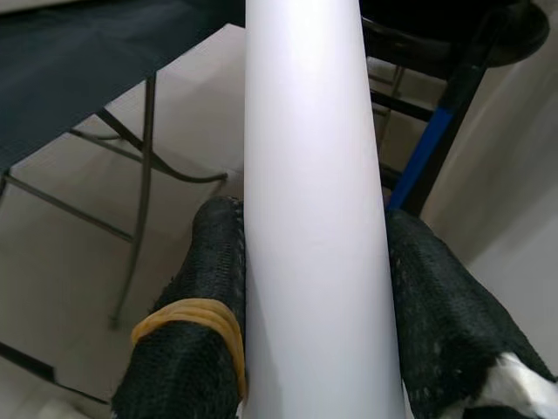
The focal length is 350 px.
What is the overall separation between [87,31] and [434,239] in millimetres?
307

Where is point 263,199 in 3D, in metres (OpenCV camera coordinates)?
(-0.003, -0.001, 0.078)

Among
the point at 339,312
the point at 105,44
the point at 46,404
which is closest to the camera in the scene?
the point at 339,312

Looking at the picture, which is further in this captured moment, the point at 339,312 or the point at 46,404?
the point at 46,404

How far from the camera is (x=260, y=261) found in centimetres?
7.4

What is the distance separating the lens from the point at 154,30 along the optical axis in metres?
0.30

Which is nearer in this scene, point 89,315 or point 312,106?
point 312,106

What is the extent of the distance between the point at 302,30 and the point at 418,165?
37.2 cm

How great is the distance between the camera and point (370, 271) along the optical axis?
0.07 metres

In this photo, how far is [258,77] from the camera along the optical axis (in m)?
0.09

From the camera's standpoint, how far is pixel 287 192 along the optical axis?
7.6 cm

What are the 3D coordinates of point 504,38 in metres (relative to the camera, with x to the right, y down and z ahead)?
(0.204, -0.150, 0.319)

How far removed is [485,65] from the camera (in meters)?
0.33

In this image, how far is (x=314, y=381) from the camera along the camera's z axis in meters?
0.06

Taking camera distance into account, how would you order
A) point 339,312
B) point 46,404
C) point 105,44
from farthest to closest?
point 46,404, point 105,44, point 339,312

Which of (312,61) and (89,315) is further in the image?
(89,315)

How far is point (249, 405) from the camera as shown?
0.222ft

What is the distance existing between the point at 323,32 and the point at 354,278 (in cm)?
5.9

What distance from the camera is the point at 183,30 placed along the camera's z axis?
320 mm

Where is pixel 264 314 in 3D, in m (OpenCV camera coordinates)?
(-0.003, 0.022, 0.070)
